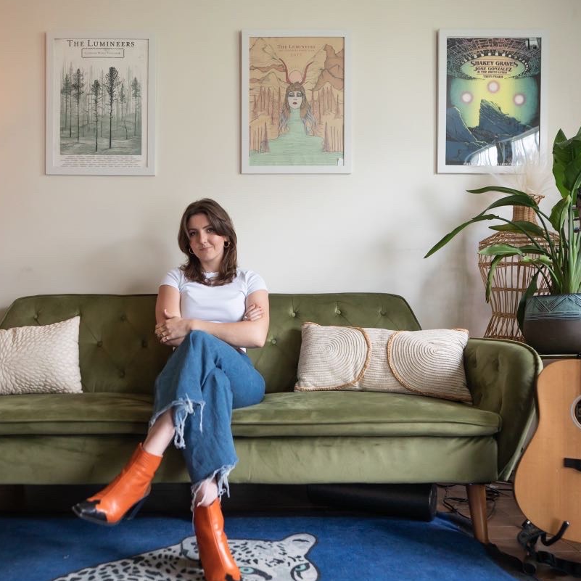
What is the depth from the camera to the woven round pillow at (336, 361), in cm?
213.9
